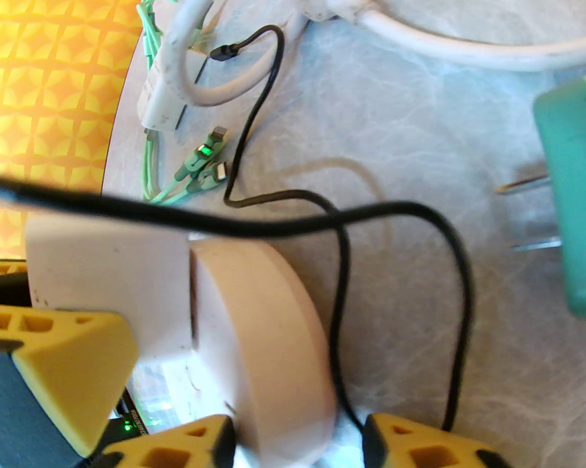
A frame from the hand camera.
Query: From this vantage point, how far off is point column 373, row 424?
Result: about 0.079 metres
Query: From this vantage point, how far off is point column 118, row 94?
Result: about 0.440 metres
Query: From this vantage point, how far off is point column 499, row 21?
Result: about 0.067 metres
Query: From this vantage point, how far off is point column 230, row 441?
Result: about 0.078 metres
Query: From this vantage point, how far off is point column 376, row 417?
Result: about 0.082 metres
